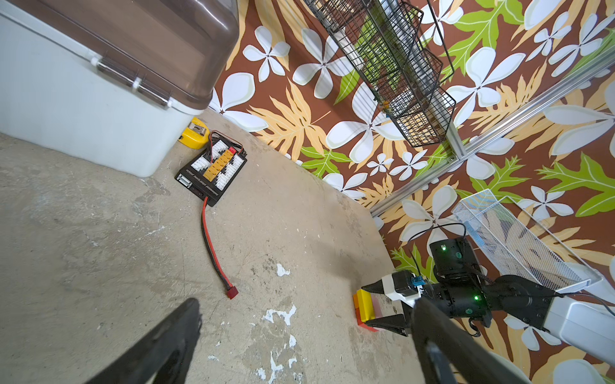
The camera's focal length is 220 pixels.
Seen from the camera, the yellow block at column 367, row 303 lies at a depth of 46.0 centimetres.
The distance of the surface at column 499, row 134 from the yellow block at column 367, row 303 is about 72.1 centimetres.
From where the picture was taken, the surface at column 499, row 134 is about 73.5 centimetres away.
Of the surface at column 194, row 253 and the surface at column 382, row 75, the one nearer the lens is the surface at column 194, row 253.
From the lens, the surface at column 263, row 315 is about 30.3 centimetres away.
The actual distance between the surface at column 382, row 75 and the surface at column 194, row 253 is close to 53.4 centimetres.
